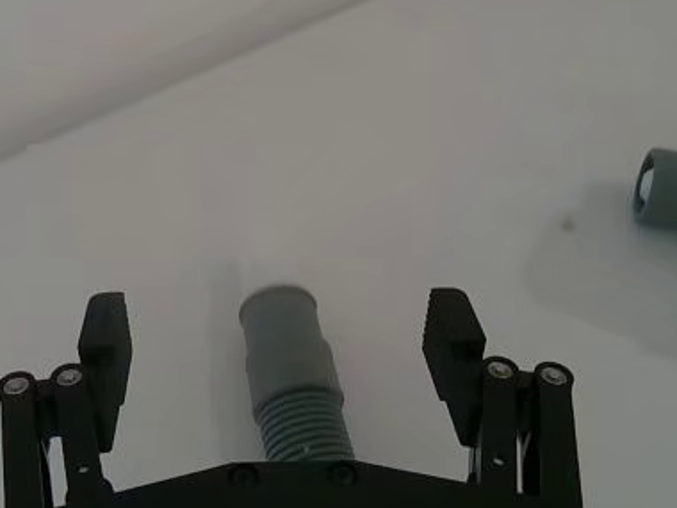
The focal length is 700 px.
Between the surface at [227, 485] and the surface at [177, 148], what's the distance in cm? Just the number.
20.7
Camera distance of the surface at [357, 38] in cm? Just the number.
37.3
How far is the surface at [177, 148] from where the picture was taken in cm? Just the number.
29.3
